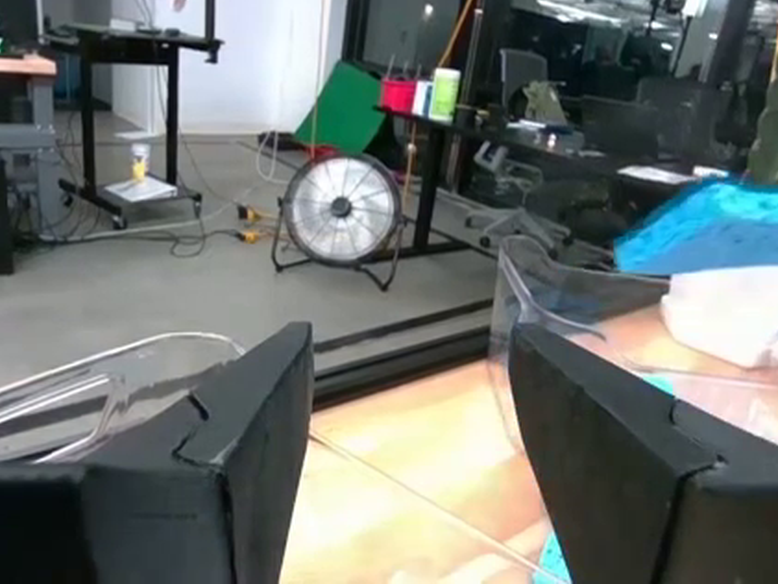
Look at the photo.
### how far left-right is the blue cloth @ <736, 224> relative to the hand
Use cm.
14.2 centimeters to the right

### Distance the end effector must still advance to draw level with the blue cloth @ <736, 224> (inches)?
5.1 inches

